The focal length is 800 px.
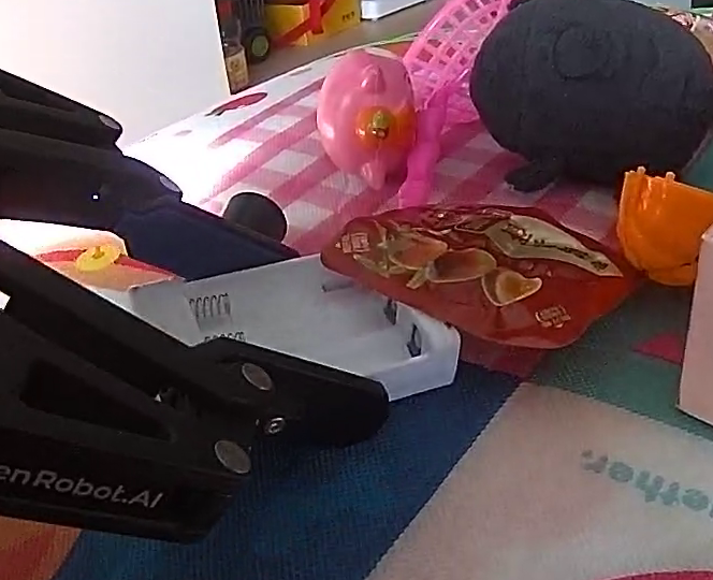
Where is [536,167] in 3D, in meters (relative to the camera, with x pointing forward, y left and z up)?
(0.282, -0.064, 0.045)

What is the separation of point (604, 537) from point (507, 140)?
166 mm

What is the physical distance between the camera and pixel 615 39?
250 mm

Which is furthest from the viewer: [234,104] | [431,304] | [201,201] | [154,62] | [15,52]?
[154,62]

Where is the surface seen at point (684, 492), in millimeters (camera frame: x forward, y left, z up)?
(166, -74, -45)

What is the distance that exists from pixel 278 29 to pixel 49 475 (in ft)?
4.408

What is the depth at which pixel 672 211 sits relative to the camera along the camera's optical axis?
200 millimetres

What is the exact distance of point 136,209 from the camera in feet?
0.626

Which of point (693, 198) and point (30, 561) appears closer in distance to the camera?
point (30, 561)

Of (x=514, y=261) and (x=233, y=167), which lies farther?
(x=233, y=167)

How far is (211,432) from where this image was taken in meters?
0.139

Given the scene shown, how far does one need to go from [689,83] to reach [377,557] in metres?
0.187

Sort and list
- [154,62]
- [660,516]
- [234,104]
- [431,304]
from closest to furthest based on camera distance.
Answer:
[660,516], [431,304], [234,104], [154,62]

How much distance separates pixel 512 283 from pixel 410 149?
88mm

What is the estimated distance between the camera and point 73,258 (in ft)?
0.938

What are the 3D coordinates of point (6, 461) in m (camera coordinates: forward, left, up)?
(0.107, 0.052, -0.023)

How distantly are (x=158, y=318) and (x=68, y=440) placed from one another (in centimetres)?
8.8

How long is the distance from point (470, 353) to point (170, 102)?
0.965m

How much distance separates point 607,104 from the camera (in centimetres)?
25.4

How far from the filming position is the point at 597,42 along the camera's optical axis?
0.823 feet

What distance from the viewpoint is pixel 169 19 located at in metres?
1.041

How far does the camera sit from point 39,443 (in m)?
0.108
